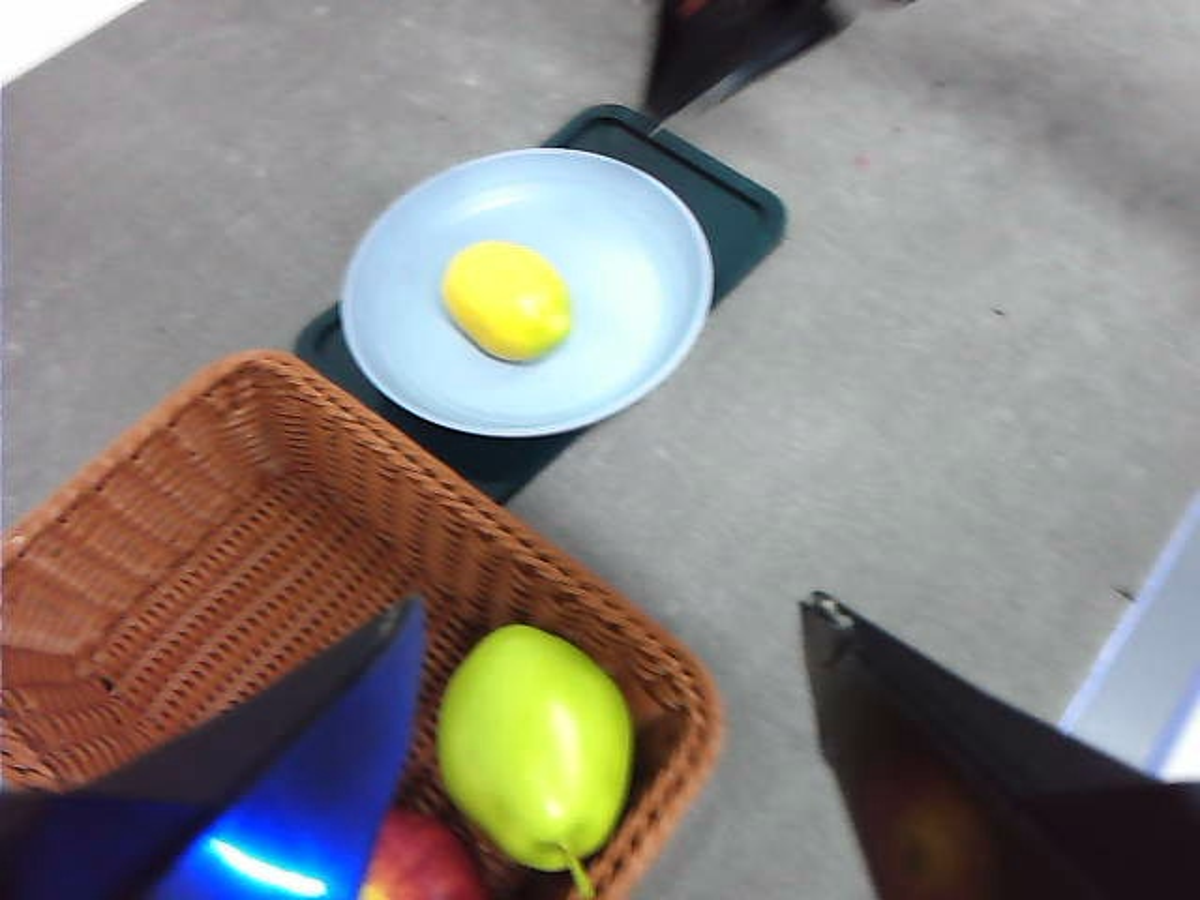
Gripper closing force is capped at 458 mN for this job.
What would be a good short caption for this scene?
Robot gripper over a fruit basket and plate
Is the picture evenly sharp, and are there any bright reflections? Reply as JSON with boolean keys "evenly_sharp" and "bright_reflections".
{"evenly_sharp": false, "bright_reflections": true}
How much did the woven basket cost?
The photo gives no way to tell what the basket cost.
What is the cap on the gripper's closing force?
458 mN
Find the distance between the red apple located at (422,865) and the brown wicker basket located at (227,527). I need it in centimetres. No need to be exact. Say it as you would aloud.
forty-one centimetres
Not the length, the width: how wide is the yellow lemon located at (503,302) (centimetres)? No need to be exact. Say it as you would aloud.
seven centimetres
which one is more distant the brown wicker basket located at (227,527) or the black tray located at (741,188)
the black tray
